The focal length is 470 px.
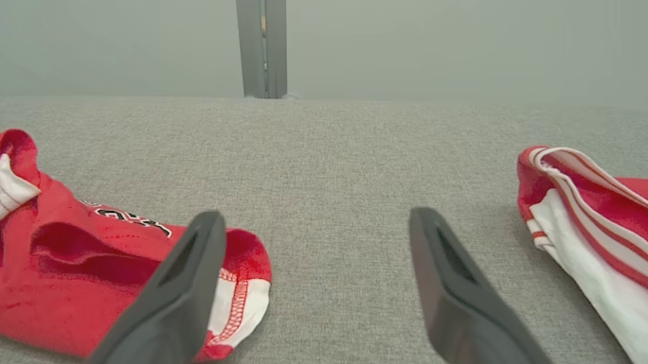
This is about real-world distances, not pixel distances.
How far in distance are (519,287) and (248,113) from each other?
272 mm

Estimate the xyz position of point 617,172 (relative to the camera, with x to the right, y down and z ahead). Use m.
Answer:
(0.217, -0.007, 0.356)

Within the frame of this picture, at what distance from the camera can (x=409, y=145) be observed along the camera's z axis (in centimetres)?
37.6

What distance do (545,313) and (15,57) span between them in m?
0.827

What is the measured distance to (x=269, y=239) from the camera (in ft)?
0.876

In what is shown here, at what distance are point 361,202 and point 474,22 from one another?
546 millimetres

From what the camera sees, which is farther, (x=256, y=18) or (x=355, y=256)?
(x=256, y=18)

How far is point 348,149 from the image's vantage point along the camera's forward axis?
36.1 cm

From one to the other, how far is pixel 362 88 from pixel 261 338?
621 millimetres

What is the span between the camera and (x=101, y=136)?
14.49 inches

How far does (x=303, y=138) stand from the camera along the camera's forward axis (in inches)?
14.87

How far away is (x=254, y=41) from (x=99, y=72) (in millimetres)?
262

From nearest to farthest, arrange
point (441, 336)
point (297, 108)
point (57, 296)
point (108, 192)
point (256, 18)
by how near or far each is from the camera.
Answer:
point (441, 336) → point (57, 296) → point (108, 192) → point (297, 108) → point (256, 18)

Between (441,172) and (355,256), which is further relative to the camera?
(441,172)

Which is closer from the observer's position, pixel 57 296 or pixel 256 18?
pixel 57 296

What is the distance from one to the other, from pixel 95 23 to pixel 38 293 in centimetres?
63.0

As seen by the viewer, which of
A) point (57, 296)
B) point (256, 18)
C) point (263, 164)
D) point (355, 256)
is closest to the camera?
point (57, 296)

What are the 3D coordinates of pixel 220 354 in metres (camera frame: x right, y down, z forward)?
(-0.043, 0.072, 0.192)

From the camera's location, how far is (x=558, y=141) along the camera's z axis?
1.306 ft

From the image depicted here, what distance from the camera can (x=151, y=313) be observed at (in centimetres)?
7.7

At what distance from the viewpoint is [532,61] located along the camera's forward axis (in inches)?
30.39

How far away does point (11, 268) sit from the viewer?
0.203m

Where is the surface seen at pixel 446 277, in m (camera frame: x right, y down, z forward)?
(0.022, 0.017, 0.085)
